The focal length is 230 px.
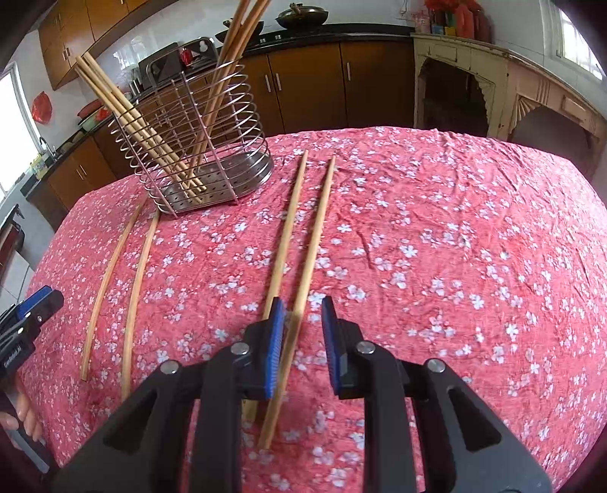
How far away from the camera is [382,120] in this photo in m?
1.170

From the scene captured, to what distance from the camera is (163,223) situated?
0.744 ft

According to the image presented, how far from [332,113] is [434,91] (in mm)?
602

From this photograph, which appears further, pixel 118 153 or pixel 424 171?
pixel 118 153

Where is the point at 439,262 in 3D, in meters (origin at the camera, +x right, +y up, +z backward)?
(0.098, -0.011, -0.147)

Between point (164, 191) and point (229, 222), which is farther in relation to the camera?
point (164, 191)

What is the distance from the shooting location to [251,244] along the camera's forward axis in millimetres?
183

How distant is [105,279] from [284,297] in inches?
8.00

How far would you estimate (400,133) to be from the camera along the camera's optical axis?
26.9 centimetres

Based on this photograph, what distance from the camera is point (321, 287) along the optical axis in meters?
0.151

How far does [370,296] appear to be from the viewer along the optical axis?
14.1cm

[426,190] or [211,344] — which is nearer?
[211,344]

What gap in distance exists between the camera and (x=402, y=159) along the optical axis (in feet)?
0.754

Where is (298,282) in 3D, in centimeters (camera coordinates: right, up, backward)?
(-0.3, -2.3, -15.6)

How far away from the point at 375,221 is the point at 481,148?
23.8cm

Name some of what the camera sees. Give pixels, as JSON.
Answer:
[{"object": "wire utensil holder", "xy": [197, 140]}, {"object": "pale side table", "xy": [492, 76]}]

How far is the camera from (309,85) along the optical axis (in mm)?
1028

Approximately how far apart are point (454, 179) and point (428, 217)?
7.5cm
